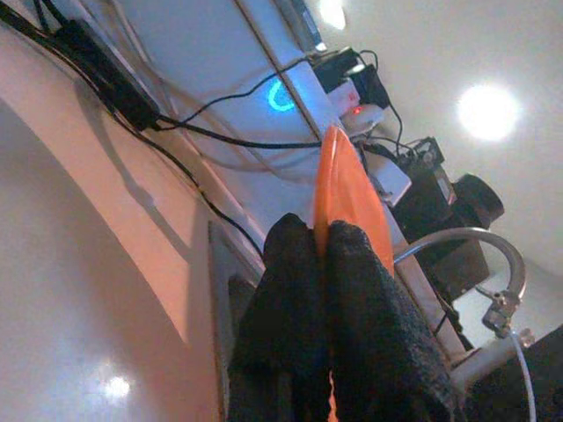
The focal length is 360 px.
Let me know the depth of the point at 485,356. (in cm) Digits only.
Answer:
66.2
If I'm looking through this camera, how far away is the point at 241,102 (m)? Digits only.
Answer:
0.471
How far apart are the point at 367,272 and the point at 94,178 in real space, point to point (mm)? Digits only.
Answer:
251
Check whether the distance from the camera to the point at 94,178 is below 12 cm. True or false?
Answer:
False
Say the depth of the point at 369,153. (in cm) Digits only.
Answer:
55.7
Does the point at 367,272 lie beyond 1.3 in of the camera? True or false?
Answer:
True
